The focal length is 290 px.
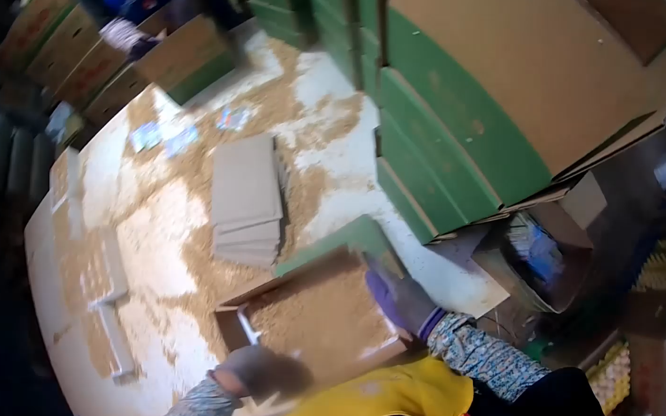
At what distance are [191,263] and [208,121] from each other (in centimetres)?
43.0

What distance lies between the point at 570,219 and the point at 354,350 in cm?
51.9

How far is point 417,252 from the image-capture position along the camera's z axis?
0.66 meters

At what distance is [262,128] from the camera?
785 millimetres

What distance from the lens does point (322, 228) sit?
70.5 cm

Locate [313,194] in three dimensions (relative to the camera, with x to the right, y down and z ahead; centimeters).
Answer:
(-4.8, -3.4, 72.5)

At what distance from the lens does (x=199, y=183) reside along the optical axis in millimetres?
774

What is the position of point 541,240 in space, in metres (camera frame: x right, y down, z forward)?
(0.494, 0.082, 0.556)

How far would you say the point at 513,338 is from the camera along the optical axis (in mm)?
1174

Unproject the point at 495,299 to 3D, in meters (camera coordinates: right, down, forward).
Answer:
(0.401, 0.229, 0.612)

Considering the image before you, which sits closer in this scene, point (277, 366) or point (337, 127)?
point (277, 366)

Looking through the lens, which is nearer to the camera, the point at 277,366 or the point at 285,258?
the point at 277,366

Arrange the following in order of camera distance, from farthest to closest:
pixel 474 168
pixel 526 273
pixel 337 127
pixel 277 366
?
pixel 337 127
pixel 526 273
pixel 277 366
pixel 474 168

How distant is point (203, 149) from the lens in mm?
796

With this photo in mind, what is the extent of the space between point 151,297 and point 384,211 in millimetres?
753

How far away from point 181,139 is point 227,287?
0.49 m

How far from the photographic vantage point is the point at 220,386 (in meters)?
0.32

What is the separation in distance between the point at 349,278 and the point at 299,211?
27.2cm

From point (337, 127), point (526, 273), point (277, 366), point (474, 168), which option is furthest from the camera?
point (337, 127)

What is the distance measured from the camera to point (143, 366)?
0.72 meters

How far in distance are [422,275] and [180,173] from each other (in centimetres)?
74.2

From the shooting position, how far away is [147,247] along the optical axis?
776 millimetres

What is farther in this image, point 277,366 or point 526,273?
point 526,273
